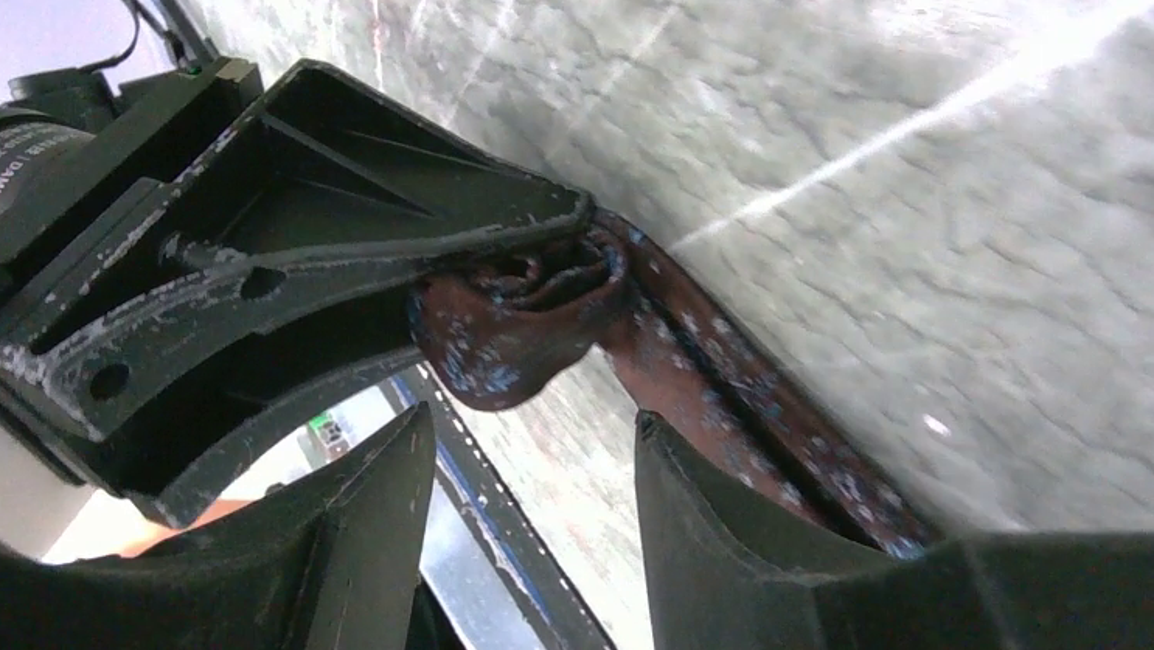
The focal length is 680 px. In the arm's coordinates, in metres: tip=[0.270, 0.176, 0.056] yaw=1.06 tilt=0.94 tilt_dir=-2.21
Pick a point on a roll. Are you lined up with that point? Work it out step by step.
Roll: at (516, 319)
Going straight down, the gripper lands at: (668, 347)
Error right in the picture ≈ -0.016 m
Error up in the picture ≈ 0.015 m
Picture right, in the arm's axes = (cos(yaw), sin(yaw)) = (cos(1.06), sin(1.06)) = (0.489, 0.872)
Picture up, in the arm's axes = (-sin(yaw), cos(yaw)) = (-0.872, 0.489)
Move = error right · picture right + error up · picture up = -0.016 · (0.489, 0.872) + 0.015 · (-0.872, 0.489) = (-0.021, -0.007) m
Goal = tip + move = (0.270, 0.176) + (-0.021, -0.007) = (0.249, 0.169) m
Length of the move = √((-0.021)² + (-0.007)²) = 0.022 m
Lined up (within 0.02 m)? 0.022 ≥ 0.02, so no
